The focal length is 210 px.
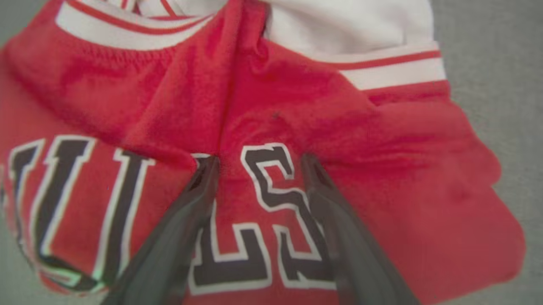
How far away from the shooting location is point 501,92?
12.3cm

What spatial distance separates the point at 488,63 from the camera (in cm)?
12.6

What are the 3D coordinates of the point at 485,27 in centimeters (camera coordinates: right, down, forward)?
(14.3, -7.8, 12.8)

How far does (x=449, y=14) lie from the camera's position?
5.14 inches

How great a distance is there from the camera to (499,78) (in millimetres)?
124

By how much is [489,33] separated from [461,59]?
0.099 ft

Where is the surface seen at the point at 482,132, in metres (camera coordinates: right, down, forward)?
(0.130, -0.008, 0.121)

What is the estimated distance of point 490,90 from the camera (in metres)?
0.12

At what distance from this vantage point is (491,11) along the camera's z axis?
0.425 ft

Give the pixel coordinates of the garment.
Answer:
(382, 127)

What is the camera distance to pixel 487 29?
128 millimetres

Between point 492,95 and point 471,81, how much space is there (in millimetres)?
16

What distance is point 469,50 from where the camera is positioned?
12.7 centimetres
